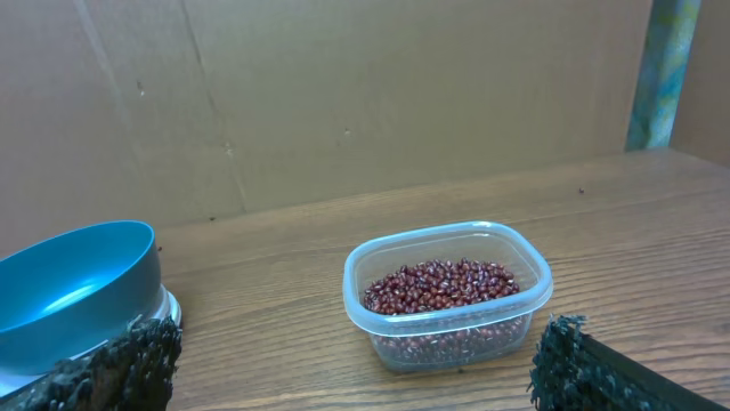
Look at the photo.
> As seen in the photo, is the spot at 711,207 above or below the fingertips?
above
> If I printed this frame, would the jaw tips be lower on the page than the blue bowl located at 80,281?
yes
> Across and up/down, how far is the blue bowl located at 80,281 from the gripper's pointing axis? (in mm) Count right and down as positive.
[-306, 170]
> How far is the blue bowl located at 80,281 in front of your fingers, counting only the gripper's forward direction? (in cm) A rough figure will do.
25
